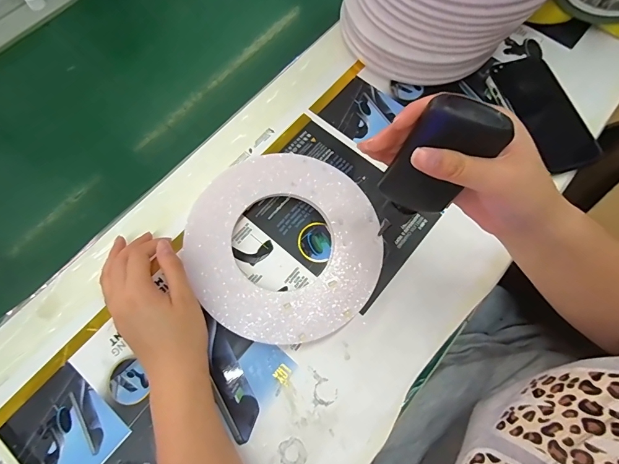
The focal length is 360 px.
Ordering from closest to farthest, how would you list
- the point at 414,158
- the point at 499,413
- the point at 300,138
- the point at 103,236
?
1. the point at 414,158
2. the point at 499,413
3. the point at 103,236
4. the point at 300,138

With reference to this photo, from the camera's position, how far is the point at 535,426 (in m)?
0.264

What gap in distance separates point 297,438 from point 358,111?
358 mm

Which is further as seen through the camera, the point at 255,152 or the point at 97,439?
the point at 255,152

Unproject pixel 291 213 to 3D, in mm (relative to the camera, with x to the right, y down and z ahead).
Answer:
(-20, -21, 387)

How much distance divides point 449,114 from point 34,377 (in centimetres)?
41.1

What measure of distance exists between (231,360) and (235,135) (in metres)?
0.247

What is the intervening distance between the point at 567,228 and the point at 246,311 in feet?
0.856

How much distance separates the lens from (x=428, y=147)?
0.783 ft

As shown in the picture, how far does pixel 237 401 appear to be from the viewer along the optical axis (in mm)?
320

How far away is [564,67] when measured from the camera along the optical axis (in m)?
0.460

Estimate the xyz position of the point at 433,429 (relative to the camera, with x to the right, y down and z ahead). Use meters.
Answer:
(0.133, 0.214, 0.397)

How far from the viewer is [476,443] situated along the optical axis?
0.288 m

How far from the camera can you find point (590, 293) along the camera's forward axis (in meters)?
0.327

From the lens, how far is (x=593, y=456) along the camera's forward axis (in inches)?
9.08

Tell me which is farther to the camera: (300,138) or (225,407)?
(300,138)

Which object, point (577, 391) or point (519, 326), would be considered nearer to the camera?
point (577, 391)

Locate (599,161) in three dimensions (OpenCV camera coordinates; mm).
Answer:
(319, -79, 420)

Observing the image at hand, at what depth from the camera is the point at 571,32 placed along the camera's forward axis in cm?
48.4

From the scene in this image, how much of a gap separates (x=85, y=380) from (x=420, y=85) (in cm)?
48.5

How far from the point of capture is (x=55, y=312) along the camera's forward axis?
1.086 feet

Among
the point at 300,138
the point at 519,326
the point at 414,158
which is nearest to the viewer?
the point at 414,158

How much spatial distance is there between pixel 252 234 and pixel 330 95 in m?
0.203
